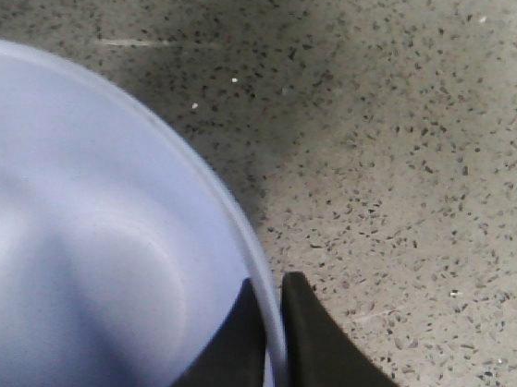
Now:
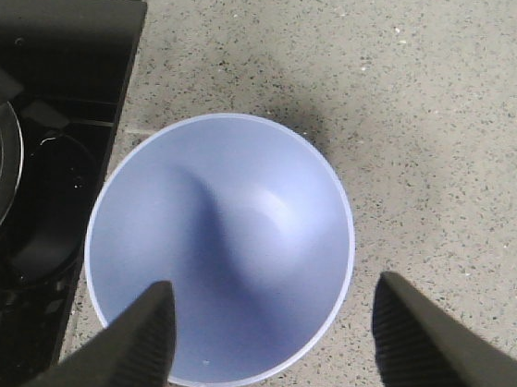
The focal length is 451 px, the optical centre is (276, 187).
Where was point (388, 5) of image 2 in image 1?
out of view
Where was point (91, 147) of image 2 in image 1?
out of view
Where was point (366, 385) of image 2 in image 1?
out of view
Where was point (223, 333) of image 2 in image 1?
out of view
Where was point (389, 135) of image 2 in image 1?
[392, 74]
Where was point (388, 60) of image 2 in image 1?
out of view
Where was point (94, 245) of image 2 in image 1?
out of view
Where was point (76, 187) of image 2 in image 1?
out of view
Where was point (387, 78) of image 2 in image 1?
out of view
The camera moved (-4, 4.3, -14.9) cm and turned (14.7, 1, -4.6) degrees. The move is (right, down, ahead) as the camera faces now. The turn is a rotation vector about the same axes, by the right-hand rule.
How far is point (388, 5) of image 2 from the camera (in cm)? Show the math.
In image 1: out of view, so can't triangulate
Depth ≈ 35.7 cm
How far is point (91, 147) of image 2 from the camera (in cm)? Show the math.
In image 1: out of view, so can't triangulate
Depth ≈ 34.7 cm
